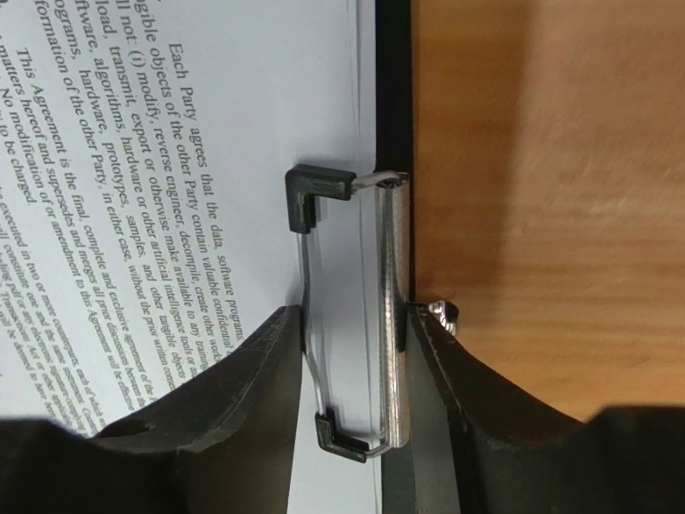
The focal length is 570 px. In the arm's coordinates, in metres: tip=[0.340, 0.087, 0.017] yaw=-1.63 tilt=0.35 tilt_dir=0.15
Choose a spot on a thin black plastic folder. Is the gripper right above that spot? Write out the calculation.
Thin black plastic folder: pixel (396, 73)
Spot straight below the gripper: (352, 313)
Offset right in the picture ~ 0.010 m
Offset up in the picture ~ 0.063 m
Picture right, in the arm's axes = (cos(yaw), sin(yaw)) = (cos(-1.63), sin(-1.63)) = (-0.059, -0.998)
Picture up, in the arm's axes = (-sin(yaw), cos(yaw)) = (0.998, -0.059)
Move = offset right * picture right + offset up * picture up = 0.010 * (-0.059, -0.998) + 0.063 * (0.998, -0.059) = (0.062, -0.014) m
Goal = tip + move = (0.340, 0.087) + (0.062, -0.014) = (0.402, 0.073) m
Length of the move = sqrt(0.062**2 + (-0.014)**2) = 0.064 m
Lined up (within 0.02 m)? 0.064 >= 0.02, so no
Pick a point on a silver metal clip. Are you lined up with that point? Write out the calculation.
Silver metal clip: pixel (392, 310)
Spot straight below the gripper: (352, 313)
Offset right in the picture ~ 0.011 m
Offset up in the picture ~ 0.002 m
Picture right, in the arm's axes = (cos(yaw), sin(yaw)) = (cos(-1.63), sin(-1.63)) = (-0.059, -0.998)
Picture up, in the arm's axes = (-sin(yaw), cos(yaw)) = (0.998, -0.059)
Move = offset right * picture right + offset up * picture up = 0.011 * (-0.059, -0.998) + 0.002 * (0.998, -0.059) = (0.001, -0.011) m
Goal = tip + move = (0.340, 0.087) + (0.001, -0.011) = (0.341, 0.076) m
Length of the move = sqrt(0.001**2 + (-0.011)**2) = 0.011 m
Lined up (within 0.02 m)? 0.011 < 0.02, so yes
